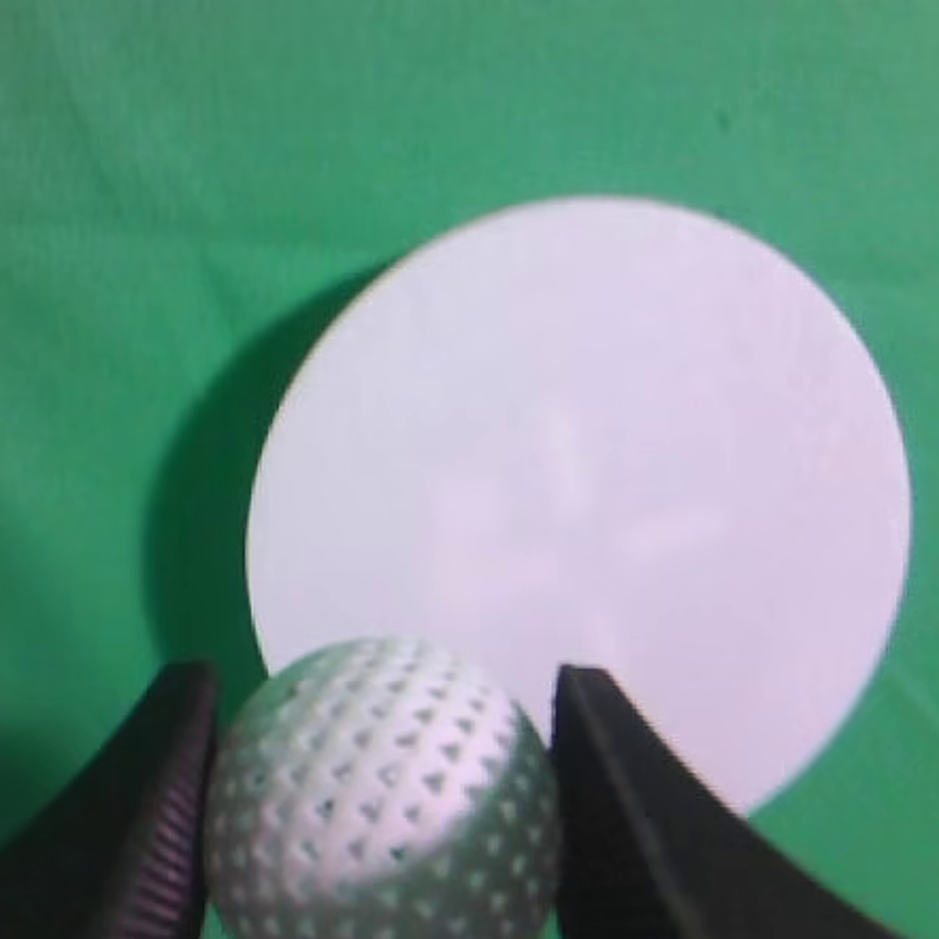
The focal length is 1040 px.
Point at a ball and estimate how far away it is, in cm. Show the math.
Location: (384, 831)
Endpoints: (205, 830), (558, 830)
Span in pixels = 558 - 205 = 353 px
Actual span ≈ 3.5 cm
Depth = focal length × actual span / span in pixels = 1040 × 3.5 / 353 = 10.3 cm
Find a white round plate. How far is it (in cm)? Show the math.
Location: (597, 437)
Endpoints: (293, 383), (906, 568)
Span in pixels = √((906 - 293)² + (568 - 383)²) = 640 px
Actual span ≈ 11.7 cm
Depth = focal length × actual span / span in pixels = 1040 × 11.7 / 640 = 19.0 cm
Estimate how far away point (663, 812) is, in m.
0.087
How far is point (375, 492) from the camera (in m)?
0.188
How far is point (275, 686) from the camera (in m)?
0.110
